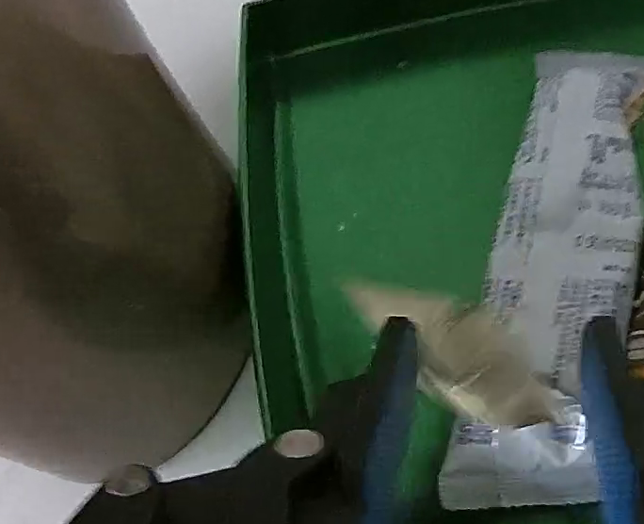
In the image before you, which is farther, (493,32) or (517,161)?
(493,32)

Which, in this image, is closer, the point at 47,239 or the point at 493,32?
the point at 47,239

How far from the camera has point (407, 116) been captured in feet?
0.728

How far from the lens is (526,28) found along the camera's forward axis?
0.737 feet

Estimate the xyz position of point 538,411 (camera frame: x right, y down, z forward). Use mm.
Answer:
(52, 39, 135)

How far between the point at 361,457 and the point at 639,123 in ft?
0.519

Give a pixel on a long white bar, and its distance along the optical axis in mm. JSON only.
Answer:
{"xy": [576, 201], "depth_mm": 163}

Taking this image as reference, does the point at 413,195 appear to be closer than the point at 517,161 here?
No

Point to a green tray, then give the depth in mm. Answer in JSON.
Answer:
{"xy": [388, 163], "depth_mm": 215}

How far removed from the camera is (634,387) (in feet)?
0.289

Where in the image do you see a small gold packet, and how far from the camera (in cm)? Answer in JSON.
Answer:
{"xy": [463, 361], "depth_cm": 13.9}

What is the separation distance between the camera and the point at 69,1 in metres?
0.104

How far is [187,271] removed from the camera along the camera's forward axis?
0.519 ft

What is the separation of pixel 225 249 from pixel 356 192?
5.9 cm

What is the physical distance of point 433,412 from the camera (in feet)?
0.565

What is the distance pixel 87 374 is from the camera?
0.141 metres

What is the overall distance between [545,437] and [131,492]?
105mm

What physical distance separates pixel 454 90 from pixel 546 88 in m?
0.042

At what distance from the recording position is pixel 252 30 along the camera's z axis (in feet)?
0.750

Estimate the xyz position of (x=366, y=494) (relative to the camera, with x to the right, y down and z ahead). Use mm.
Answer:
(5, 33, 79)
